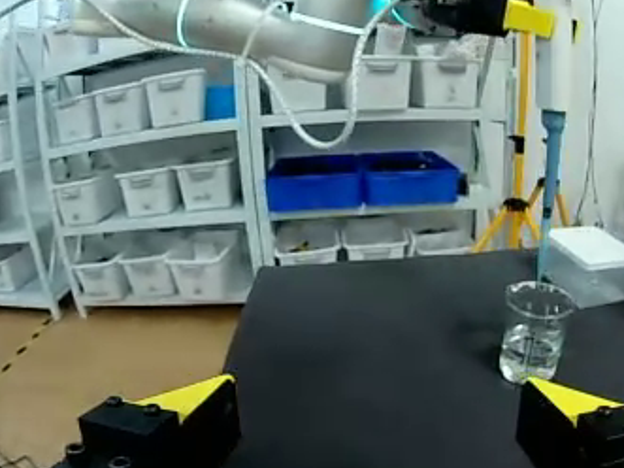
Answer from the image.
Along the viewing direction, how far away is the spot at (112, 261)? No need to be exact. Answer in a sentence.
From the viewpoint of this photo, the spot at (112, 261) is 1.89m away.
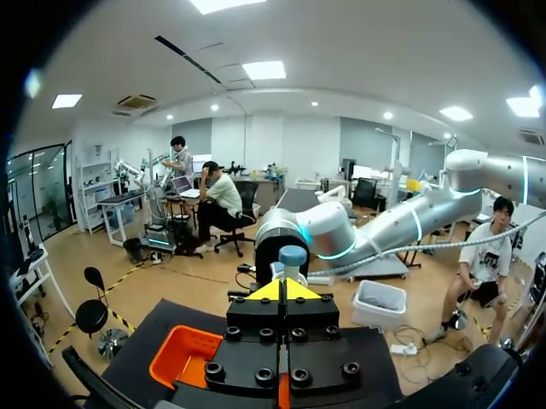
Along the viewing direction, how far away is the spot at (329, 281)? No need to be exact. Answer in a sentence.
From the viewpoint of this photo, the spot at (329, 281) is 1.69m away.
